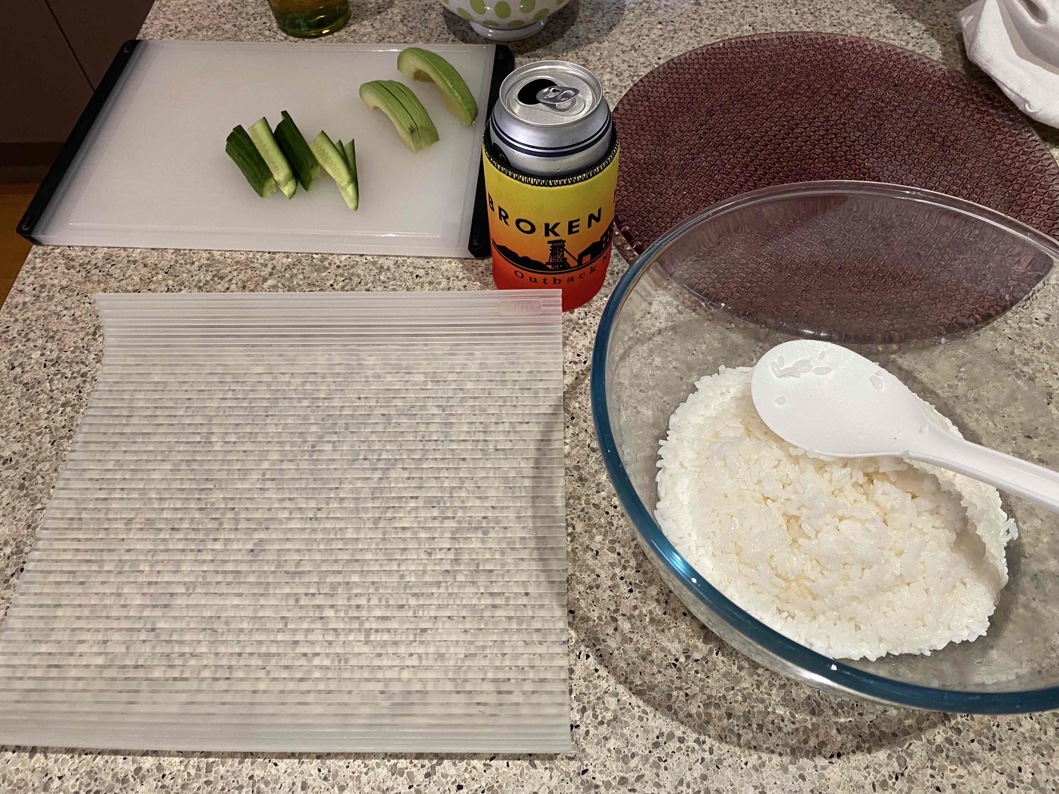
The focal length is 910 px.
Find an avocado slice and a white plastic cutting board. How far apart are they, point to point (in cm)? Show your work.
Avocado slice: pixel (440, 78), depth ≈ 62.5 cm
White plastic cutting board: pixel (212, 197), depth ≈ 60.0 cm
Gap in the image plane ≈ 17.1 cm
Depth gap = 62.5 - 60.0 = 2.5 cm
Distance = sqrt(gap in the image plane^2 + depth gap^2) = sqrt(17.1^2 + 2.5^2) = 17.3 cm
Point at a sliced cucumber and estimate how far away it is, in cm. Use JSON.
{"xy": [273, 156], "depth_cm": 60.3}
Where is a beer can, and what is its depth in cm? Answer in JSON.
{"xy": [552, 181], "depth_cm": 45.7}
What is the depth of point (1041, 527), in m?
0.449
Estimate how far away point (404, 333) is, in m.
0.528
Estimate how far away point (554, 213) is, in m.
0.472
